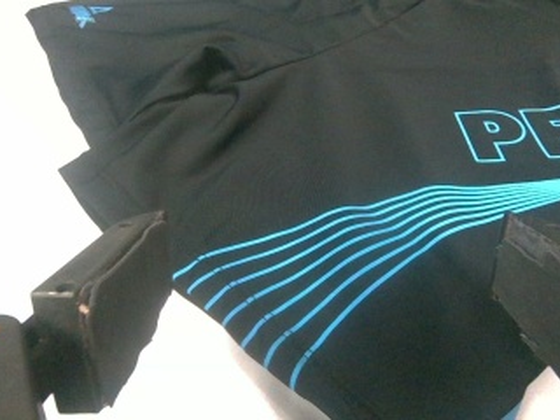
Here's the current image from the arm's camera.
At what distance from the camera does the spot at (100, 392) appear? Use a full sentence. Looking through the camera, the spot at (100, 392) is about 0.066 metres away.
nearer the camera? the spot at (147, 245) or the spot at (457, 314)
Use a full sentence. Weighing the spot at (147, 245) against the spot at (457, 314) for camera distance, the nearer is the spot at (147, 245).
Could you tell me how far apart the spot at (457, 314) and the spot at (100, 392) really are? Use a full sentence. Going straight from the spot at (457, 314) to the spot at (100, 392) covers 0.124 metres.
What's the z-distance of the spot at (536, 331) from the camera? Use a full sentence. The spot at (536, 331) appears at a camera distance of 0.076 metres.
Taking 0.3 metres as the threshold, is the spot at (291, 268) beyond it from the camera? no
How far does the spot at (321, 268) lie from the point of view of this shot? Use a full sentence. In camera coordinates, the spot at (321, 268) has a depth of 0.155 metres.
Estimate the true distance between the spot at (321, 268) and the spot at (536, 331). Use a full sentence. The 3D distance between the spot at (321, 268) and the spot at (536, 331) comes to 0.087 metres.
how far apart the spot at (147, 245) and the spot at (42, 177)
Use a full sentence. From the spot at (147, 245) to the spot at (42, 177) it is 0.158 metres.
